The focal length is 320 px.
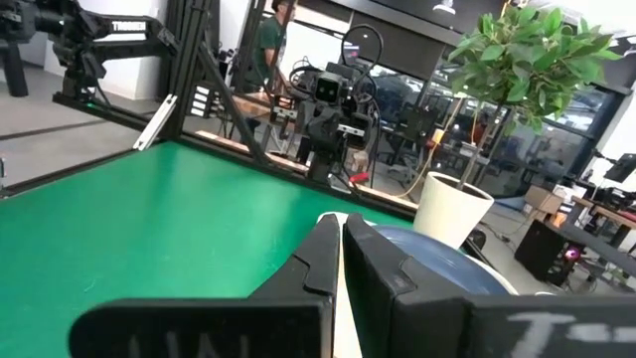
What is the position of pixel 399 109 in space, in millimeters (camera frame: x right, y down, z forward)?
(1016, -866, 3940)

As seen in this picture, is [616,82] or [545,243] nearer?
[545,243]

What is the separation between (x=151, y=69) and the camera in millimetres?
3699

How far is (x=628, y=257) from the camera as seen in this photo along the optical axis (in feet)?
10.008

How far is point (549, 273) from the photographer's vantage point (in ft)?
11.017

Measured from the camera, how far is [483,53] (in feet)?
1.771

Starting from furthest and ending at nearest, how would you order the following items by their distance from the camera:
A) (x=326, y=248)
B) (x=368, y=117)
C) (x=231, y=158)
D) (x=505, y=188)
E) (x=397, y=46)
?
(x=505, y=188)
(x=397, y=46)
(x=231, y=158)
(x=368, y=117)
(x=326, y=248)

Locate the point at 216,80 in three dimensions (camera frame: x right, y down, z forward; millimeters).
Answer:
(-239, -237, 758)

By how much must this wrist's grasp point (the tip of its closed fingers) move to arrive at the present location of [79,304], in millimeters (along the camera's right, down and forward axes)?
(-220, 91, 172)

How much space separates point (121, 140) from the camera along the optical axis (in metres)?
0.681

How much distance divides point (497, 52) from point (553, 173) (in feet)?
17.494

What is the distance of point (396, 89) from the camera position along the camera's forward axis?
388.3 centimetres

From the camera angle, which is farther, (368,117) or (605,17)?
(605,17)

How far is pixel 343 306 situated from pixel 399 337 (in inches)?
14.39

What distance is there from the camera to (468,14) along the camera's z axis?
3.616m

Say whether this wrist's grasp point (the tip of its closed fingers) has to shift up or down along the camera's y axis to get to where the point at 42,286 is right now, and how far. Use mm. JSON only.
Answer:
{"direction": "down", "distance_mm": 77}

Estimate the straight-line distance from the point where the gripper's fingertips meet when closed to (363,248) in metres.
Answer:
0.031

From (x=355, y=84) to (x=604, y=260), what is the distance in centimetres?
420.5

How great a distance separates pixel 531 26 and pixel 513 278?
3343mm

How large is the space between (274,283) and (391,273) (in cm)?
2.4

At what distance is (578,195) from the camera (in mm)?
3647

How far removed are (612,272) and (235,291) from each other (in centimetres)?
448.9

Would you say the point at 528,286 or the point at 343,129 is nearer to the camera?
the point at 343,129

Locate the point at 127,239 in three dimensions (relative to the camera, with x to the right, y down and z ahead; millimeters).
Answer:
(-228, 70, 384)

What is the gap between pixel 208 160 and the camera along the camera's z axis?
728 millimetres

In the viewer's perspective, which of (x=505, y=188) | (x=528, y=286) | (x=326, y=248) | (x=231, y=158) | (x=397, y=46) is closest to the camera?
(x=326, y=248)

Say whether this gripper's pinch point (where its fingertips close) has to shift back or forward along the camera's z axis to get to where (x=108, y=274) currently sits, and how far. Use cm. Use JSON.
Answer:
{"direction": "forward", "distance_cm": 21.3}
